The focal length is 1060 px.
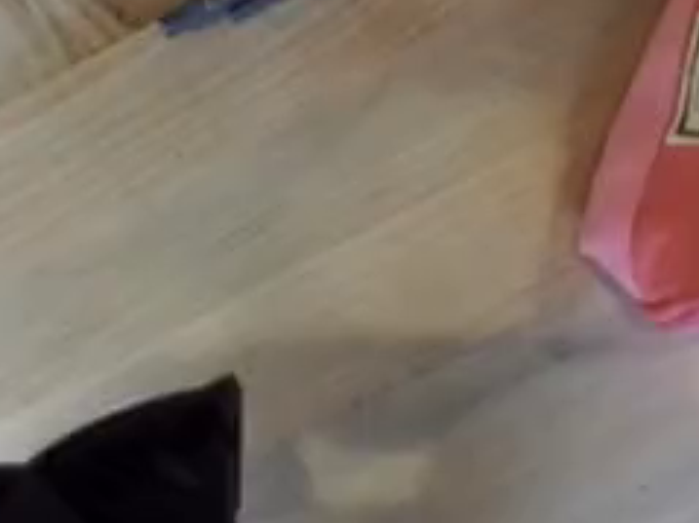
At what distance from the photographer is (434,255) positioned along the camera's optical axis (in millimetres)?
338

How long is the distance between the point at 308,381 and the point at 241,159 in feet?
0.24

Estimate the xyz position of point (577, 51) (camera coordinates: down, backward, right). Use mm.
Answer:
(-65, -349, 70)

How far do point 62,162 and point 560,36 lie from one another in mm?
162

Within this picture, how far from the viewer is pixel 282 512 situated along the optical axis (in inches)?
12.76

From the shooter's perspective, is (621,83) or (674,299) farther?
(621,83)

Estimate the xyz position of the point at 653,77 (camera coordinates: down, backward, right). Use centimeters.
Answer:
(-5.0, -30.9, 8.3)

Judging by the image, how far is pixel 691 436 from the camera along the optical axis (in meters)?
0.33

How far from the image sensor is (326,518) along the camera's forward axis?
324mm

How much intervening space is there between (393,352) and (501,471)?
49 millimetres

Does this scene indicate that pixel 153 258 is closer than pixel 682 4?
No

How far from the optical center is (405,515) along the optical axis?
325 millimetres

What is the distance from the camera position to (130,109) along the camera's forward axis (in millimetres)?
344

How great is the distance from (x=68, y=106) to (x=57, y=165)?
0.064 feet

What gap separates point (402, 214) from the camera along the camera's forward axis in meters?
0.34

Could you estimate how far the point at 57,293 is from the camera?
334mm

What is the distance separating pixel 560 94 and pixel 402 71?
50 millimetres

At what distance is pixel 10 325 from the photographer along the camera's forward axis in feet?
1.09

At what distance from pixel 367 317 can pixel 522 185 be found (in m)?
0.06

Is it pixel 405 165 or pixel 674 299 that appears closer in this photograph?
pixel 674 299

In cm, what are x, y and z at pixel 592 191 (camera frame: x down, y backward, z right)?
(-2.0, -32.5, 7.0)
